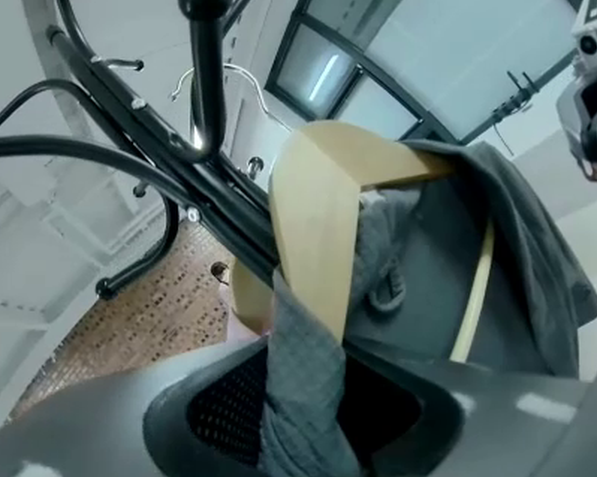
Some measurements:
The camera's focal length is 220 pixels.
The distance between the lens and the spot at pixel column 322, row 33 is 1.678 meters.
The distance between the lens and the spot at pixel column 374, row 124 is 2.154 meters.
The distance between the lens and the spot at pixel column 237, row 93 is 2.284 meters.
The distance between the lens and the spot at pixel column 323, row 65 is 1.985 meters.
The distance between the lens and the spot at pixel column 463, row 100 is 1.515 meters.
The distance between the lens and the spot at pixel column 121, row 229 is 2.160 meters.
